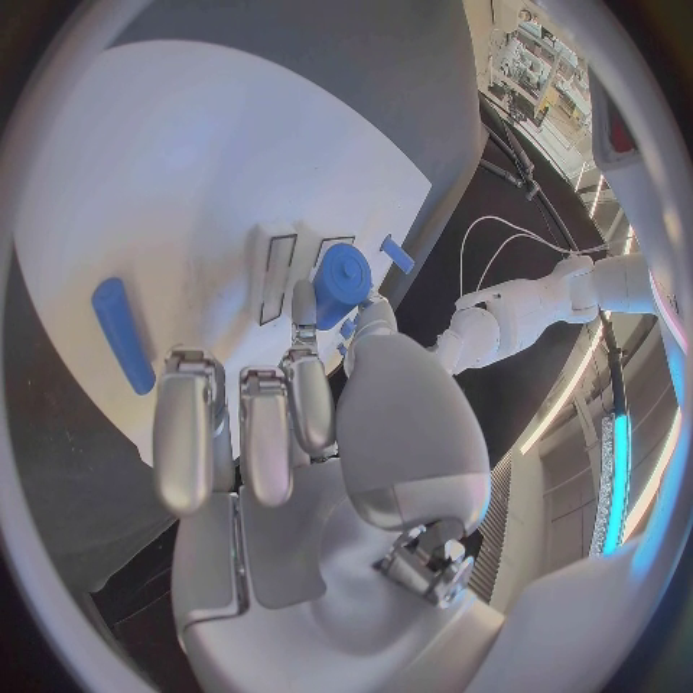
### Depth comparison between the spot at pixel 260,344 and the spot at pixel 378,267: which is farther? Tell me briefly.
the spot at pixel 378,267

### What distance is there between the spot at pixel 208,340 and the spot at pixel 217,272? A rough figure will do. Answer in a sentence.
The distance is about 0.04m.

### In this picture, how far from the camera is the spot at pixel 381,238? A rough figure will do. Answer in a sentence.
It's about 0.22m away.

